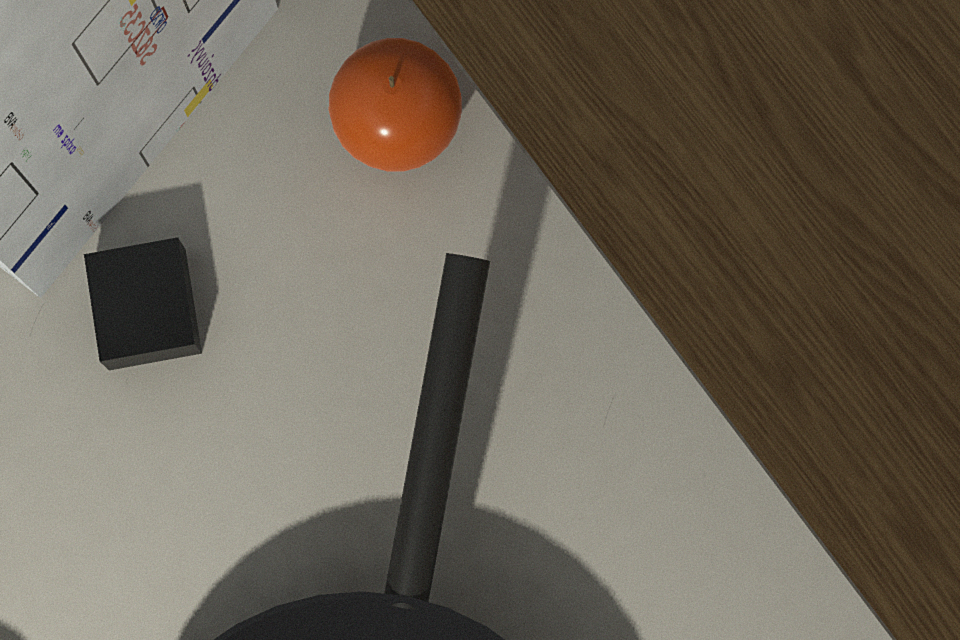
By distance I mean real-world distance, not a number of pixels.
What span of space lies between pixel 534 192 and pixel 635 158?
84.0cm

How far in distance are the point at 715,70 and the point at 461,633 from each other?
1.035 meters

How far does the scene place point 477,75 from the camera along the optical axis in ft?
6.073

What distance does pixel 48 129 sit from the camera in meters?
0.863

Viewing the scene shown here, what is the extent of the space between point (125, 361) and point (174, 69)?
0.150 meters

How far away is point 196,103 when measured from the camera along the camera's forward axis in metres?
1.011

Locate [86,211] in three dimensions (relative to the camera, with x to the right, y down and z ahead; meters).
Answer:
(-0.200, -0.055, 0.972)

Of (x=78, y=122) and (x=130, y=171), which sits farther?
(x=130, y=171)

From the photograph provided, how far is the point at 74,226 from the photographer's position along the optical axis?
97.0 cm

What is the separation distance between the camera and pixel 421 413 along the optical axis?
92.5 centimetres

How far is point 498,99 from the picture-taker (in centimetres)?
184.6

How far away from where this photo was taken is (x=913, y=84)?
1.847m

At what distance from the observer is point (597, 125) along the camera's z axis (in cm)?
184.0

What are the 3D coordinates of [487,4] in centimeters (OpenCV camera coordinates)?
(0.7, -30.8, 186.6)

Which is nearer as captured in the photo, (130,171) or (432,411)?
(432,411)

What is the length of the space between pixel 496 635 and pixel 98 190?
30.0 centimetres

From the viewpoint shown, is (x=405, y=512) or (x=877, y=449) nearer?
(x=405, y=512)
